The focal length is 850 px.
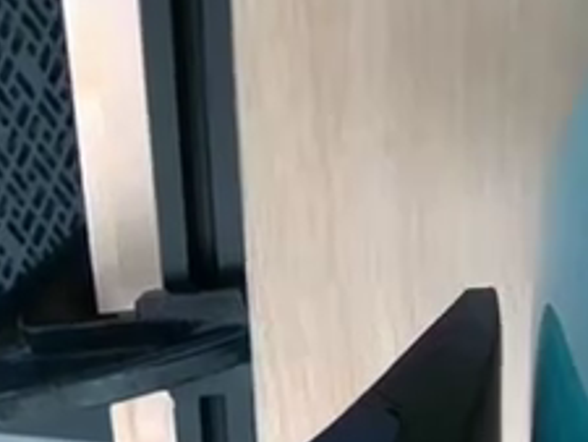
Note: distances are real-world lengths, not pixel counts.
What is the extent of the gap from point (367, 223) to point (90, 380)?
2.78 inches

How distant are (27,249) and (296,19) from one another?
470 mm

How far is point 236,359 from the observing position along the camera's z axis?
191 mm

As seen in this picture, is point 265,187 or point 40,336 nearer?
point 265,187

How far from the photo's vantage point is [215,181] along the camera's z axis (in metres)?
0.187

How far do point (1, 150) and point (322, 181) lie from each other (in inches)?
17.30

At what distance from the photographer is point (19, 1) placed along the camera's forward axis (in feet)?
1.675

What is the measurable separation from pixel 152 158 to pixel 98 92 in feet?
0.075

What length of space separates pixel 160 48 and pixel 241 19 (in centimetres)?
3.3

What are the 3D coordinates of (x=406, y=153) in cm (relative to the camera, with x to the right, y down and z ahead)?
(2.0, -1.2, 14.9)

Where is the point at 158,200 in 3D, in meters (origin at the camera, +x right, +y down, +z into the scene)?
(-0.028, -0.005, 0.194)

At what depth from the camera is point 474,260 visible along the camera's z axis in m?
0.153

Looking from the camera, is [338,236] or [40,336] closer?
[338,236]

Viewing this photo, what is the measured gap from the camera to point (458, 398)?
0.073 meters

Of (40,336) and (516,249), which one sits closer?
(516,249)

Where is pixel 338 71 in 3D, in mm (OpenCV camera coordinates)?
(8, -26, 147)

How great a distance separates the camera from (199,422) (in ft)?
0.684

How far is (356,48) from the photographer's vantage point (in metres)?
0.144

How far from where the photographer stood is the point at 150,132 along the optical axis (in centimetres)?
18.7

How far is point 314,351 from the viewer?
0.173m

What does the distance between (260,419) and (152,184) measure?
5.6 cm
